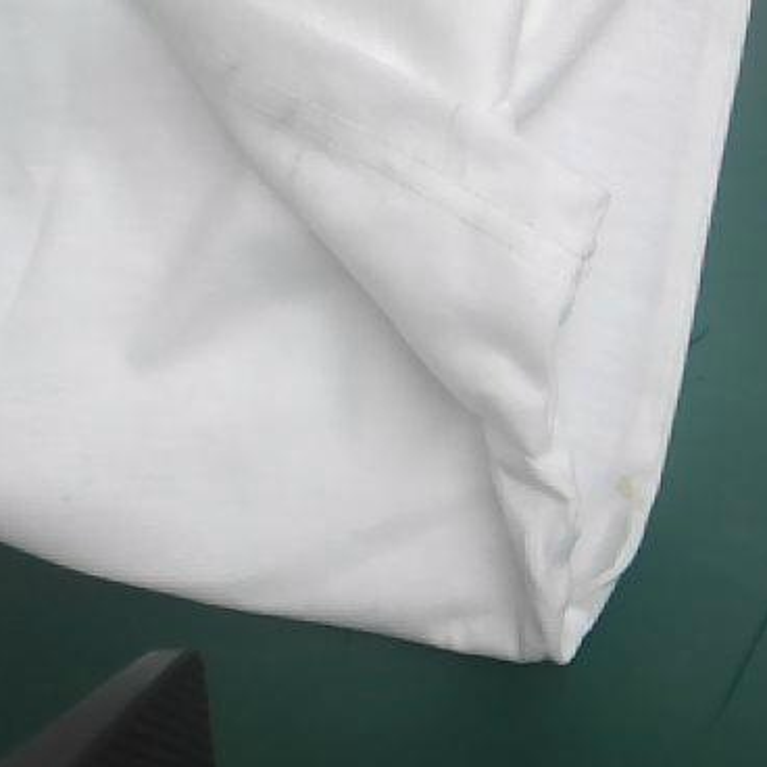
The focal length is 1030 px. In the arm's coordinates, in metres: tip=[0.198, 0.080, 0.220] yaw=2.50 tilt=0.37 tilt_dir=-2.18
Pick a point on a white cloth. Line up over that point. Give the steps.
White cloth: at (280, 307)
Where the gripper would land: (500, 583)
Gap right in the picture: about -0.057 m
Gap up in the picture: about 0.068 m
Picture right, in the arm's axes = (cos(yaw), sin(yaw)) = (cos(2.50), sin(2.50)) = (-0.801, 0.598)
Picture up, in the arm's axes = (-sin(yaw), cos(yaw)) = (-0.598, -0.801)
Move = gap right * picture right + gap up * picture up = -0.057 * (-0.801, 0.598) + 0.068 * (-0.598, -0.801) = (0.005, -0.089) m
New position = tip + move = (0.198, 0.080) + (0.005, -0.089) = (0.203, -0.009) m
Distance to move = sqrt(0.005^2 + (-0.089)^2) = 0.089 m
Lined up already (within 0.02 m)? 0.089 >= 0.02, so no
